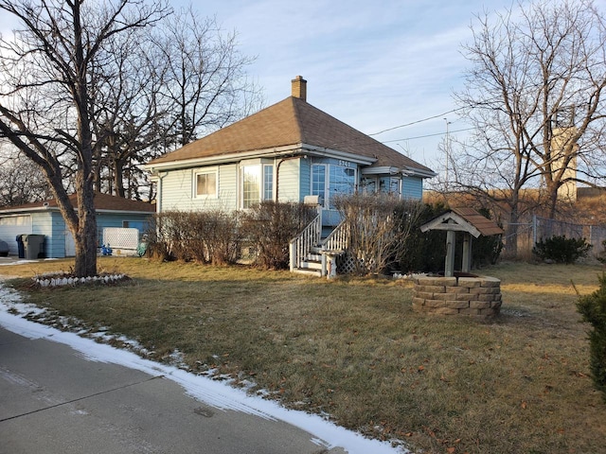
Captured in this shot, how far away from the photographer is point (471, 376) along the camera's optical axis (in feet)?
14.6

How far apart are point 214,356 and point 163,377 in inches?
28.2

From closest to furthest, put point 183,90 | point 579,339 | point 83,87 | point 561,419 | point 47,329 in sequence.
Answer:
point 561,419 → point 579,339 → point 47,329 → point 83,87 → point 183,90

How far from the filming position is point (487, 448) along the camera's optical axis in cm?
315

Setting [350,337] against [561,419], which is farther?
[350,337]

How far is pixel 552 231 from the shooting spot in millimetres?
19531

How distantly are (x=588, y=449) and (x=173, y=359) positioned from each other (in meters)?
4.21

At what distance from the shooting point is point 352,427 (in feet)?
11.6

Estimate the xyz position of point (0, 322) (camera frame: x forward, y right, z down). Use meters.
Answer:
(7.46, -5.20, 1.64)

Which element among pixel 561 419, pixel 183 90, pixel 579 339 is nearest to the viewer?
pixel 561 419

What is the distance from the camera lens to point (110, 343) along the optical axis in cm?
600

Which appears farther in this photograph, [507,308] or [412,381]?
[507,308]

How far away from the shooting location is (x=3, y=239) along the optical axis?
2325 cm

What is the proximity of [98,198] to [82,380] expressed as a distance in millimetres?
21488

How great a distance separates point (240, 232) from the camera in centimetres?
1328

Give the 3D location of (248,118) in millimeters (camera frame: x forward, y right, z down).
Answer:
(19750, -2477, -4933)

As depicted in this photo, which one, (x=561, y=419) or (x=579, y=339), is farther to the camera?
(x=579, y=339)

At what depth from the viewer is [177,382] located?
181 inches

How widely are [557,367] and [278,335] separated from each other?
133 inches

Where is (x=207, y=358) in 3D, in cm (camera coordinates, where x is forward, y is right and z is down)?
(521, -114, 158)

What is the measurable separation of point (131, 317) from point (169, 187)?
12749 mm

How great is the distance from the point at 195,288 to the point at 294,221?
3.70 m

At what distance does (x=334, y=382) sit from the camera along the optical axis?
4422 mm
